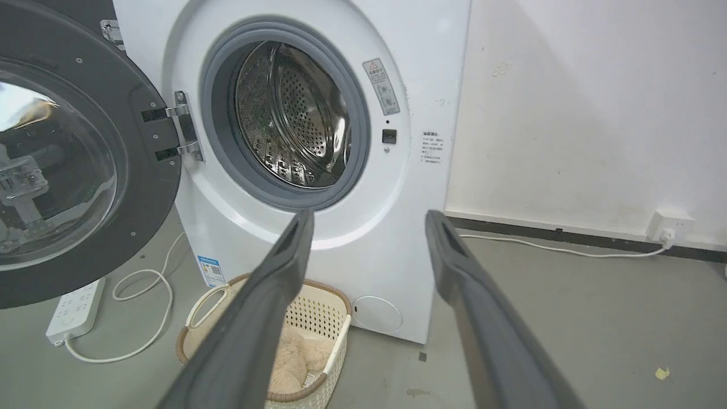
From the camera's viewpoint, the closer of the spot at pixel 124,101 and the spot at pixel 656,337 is the spot at pixel 124,101.
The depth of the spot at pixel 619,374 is 22 inches.
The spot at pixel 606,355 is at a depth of 23 inches.
